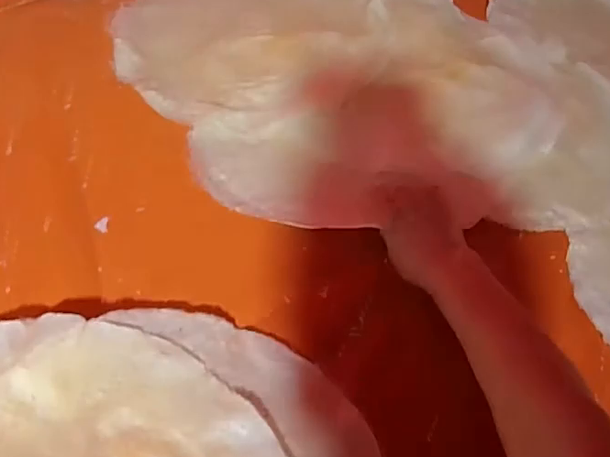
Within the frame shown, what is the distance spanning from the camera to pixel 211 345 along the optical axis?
0.471m

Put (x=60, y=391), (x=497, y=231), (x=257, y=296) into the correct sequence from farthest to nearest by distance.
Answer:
1. (x=497, y=231)
2. (x=257, y=296)
3. (x=60, y=391)

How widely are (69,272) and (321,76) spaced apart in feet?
1.222

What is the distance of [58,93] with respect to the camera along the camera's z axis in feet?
2.071

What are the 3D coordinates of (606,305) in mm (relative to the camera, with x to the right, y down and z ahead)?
(324, 73, 532)

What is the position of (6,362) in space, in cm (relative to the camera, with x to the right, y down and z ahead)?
(-24.5, 11.3, 41.2)

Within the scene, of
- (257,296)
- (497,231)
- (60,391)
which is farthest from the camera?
(497,231)

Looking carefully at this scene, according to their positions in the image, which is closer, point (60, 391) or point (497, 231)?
point (60, 391)

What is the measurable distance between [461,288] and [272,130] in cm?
29.8

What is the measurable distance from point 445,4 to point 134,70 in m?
0.458

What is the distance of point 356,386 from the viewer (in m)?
0.475

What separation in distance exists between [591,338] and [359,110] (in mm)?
356

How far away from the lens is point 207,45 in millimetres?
695

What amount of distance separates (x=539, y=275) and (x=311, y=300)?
24.3 centimetres

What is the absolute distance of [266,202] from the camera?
57.2 centimetres

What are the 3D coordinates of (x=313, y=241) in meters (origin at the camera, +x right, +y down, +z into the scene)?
(0.009, 0.012, 0.551)

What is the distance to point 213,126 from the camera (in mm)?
623

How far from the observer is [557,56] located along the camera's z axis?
76.1 centimetres

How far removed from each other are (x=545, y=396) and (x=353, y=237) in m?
0.272

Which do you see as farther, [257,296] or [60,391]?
[257,296]

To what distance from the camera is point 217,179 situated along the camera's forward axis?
59.1cm

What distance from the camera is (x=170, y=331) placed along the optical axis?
18.37 inches
